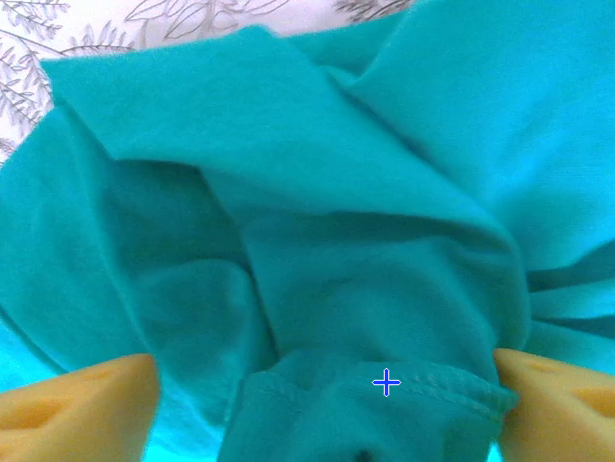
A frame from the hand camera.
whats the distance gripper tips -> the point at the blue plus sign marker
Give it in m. About 0.024 meters.
